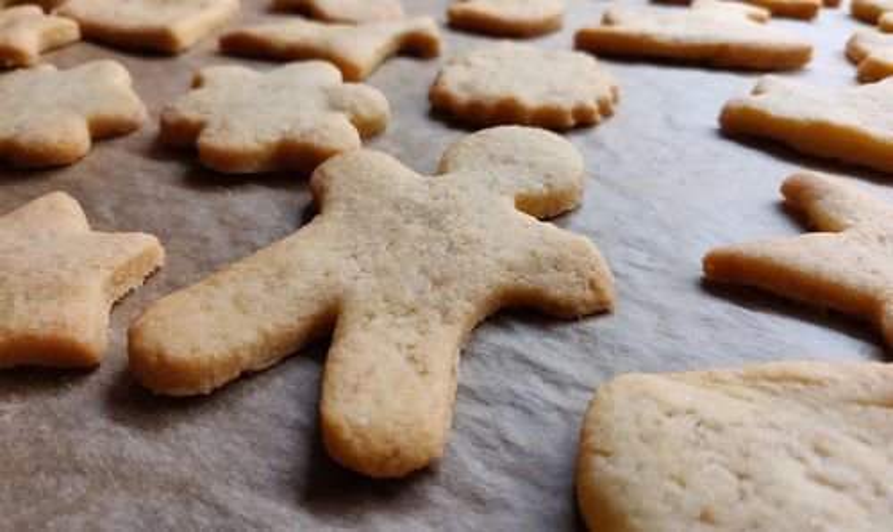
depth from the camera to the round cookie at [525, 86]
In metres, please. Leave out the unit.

0.250

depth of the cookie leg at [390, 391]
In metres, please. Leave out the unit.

0.165

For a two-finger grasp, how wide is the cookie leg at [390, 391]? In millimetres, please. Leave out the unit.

19

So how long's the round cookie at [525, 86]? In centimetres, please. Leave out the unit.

4.1

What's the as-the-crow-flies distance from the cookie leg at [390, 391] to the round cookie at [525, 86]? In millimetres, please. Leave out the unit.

106

